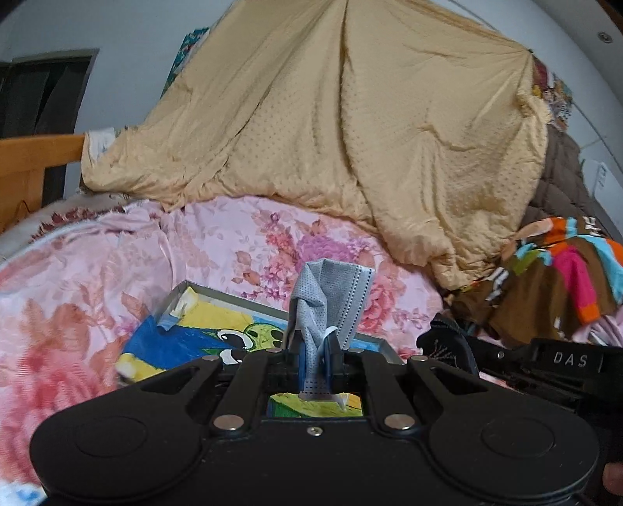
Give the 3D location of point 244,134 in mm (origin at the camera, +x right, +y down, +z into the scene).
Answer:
(-175, -333, 652)

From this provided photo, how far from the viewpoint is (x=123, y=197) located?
1.538 ft

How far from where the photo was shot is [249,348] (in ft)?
1.206

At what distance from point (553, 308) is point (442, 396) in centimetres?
55.9

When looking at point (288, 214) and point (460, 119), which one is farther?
point (460, 119)

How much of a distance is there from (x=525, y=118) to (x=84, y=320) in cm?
104.3

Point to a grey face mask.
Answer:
(331, 292)

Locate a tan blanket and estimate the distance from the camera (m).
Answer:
[331, 136], 0.742 m

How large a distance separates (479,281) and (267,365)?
0.647 metres

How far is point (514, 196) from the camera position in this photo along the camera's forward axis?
604 millimetres

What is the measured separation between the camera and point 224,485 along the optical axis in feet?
0.131

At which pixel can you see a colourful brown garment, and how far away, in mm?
[565,280], 432 mm

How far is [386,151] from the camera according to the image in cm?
78.8

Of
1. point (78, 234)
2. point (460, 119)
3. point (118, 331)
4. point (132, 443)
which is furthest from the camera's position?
point (460, 119)

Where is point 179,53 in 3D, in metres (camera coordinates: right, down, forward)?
(-0.532, -0.847, 0.812)

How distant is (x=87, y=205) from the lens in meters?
0.396

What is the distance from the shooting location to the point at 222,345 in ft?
1.141

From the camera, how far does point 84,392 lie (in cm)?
16.9

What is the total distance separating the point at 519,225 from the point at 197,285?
0.748 m

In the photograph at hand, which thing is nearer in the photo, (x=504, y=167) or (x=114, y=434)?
(x=114, y=434)

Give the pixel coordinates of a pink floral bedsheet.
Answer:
(97, 273)
